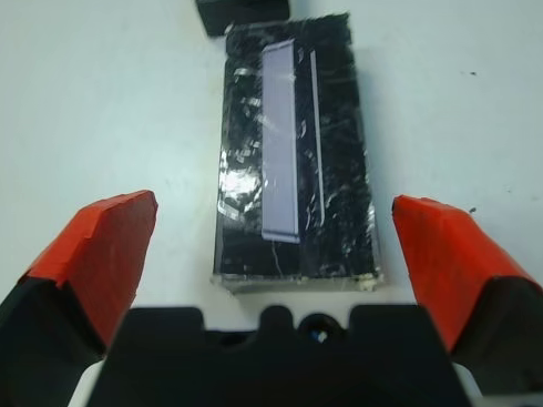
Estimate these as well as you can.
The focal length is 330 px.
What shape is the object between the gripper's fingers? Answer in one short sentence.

It is a rectangular block.

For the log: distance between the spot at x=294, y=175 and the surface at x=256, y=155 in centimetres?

1.7 cm.

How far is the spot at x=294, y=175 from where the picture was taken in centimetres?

12.6 cm.

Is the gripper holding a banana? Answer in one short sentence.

No, the gripper is not holding a banana.

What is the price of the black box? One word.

Unknown

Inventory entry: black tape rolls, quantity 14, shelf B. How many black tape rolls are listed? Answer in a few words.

14 rolls

